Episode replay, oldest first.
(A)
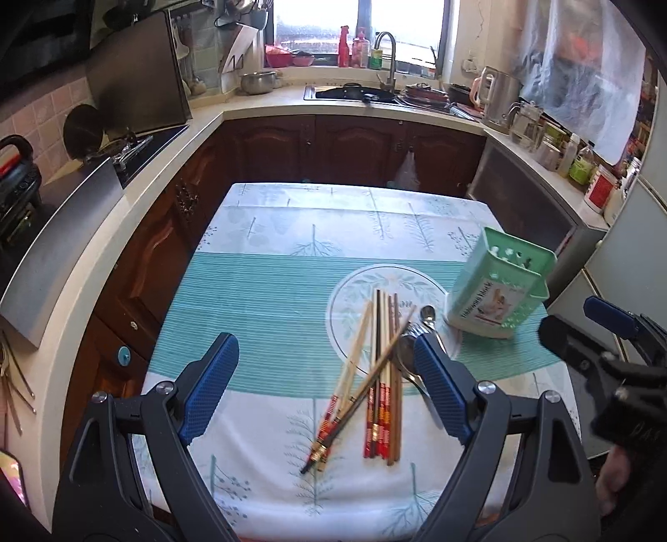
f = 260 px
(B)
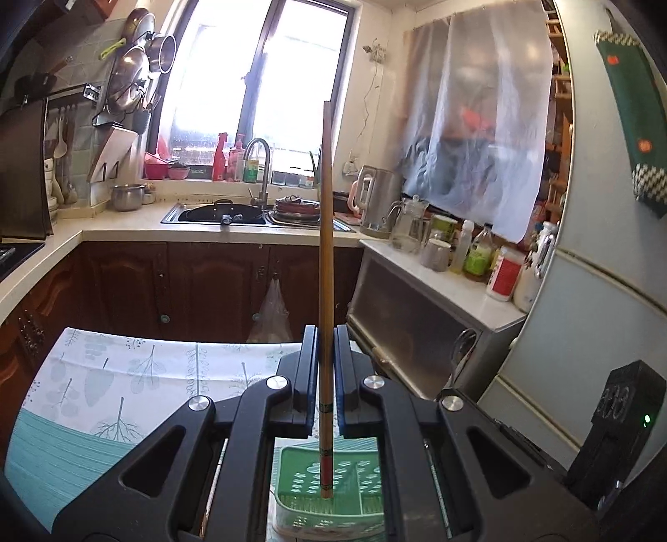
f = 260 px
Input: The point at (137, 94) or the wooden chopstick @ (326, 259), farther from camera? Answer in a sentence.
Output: The point at (137, 94) is more distant.
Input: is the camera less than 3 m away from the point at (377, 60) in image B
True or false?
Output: true
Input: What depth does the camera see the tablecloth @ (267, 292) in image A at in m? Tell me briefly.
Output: Approximately 0.367 m.
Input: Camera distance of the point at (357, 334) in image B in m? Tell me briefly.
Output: Approximately 0.987 m.
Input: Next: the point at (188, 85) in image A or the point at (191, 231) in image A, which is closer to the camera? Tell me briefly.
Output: Should be the point at (191, 231) in image A.
